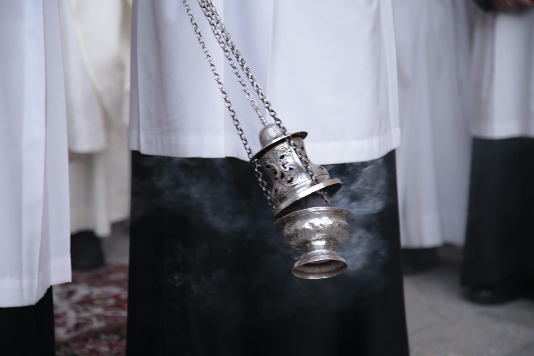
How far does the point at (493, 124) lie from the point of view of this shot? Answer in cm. 254.9 cm
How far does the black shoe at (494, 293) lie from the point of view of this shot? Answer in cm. 257.7 cm
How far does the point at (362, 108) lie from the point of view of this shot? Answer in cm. 176.0 cm
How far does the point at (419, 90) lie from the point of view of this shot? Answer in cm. 283.7 cm
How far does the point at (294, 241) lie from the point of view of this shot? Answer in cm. 144.7 cm
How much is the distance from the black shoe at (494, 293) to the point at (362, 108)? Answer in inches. 42.5 in
